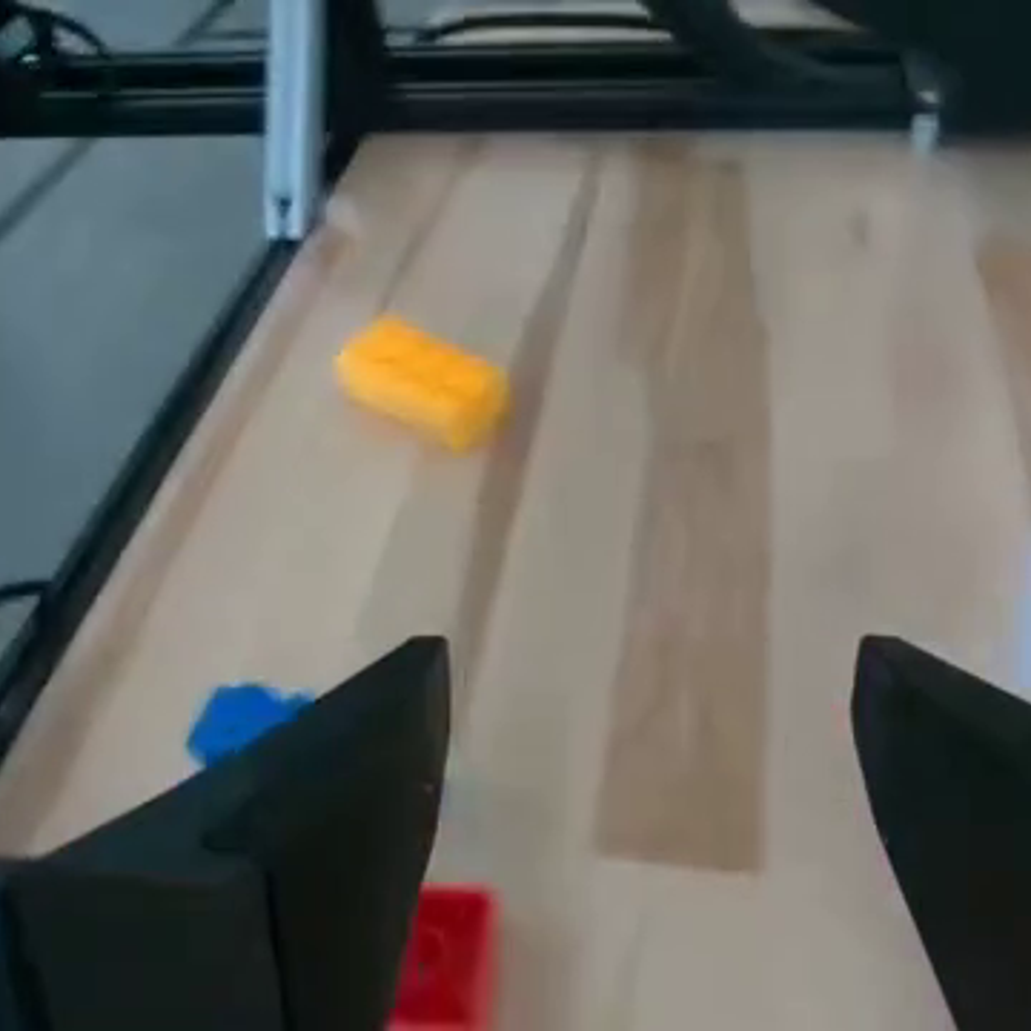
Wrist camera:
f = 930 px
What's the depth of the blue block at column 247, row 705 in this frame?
25.5 cm
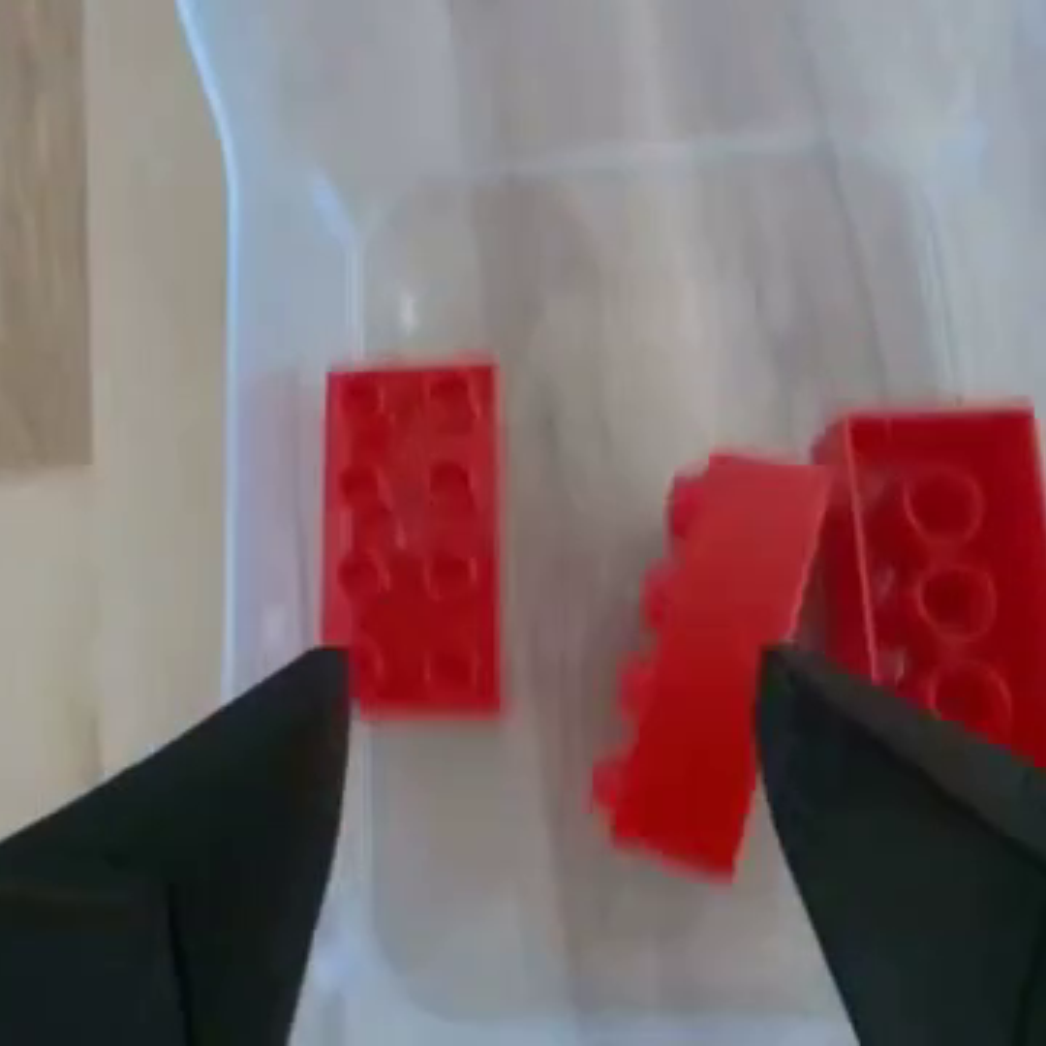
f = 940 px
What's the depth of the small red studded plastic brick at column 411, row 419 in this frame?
16.6 cm
